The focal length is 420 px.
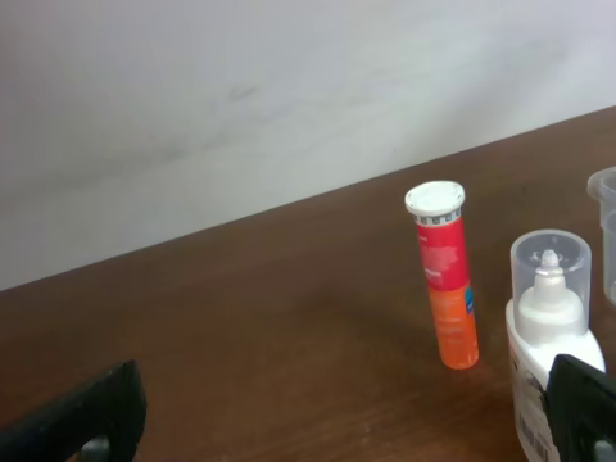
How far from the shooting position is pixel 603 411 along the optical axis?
0.069 m

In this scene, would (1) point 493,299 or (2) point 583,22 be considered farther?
(2) point 583,22

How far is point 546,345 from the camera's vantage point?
174mm

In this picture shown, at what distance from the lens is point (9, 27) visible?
0.520 m

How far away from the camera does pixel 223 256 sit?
0.561 meters

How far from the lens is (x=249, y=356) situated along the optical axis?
1.239 ft

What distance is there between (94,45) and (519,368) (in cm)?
57.4

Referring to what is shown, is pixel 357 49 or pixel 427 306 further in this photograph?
pixel 357 49

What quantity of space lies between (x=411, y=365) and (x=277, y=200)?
1.238 feet

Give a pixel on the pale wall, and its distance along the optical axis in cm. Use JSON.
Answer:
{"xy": [259, 90], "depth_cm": 56.4}

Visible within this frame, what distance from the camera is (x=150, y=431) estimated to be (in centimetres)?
33.9

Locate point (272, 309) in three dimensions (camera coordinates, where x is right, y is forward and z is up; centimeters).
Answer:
(-3.4, 42.5, -7.9)

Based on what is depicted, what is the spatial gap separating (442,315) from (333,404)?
10.6 cm

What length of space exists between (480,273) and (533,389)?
19.9cm

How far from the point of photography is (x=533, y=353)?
0.177 meters

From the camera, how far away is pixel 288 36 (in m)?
0.537

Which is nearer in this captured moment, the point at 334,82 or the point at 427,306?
the point at 427,306

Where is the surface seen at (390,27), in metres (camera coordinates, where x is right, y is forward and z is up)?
(0.109, 0.539, 0.268)
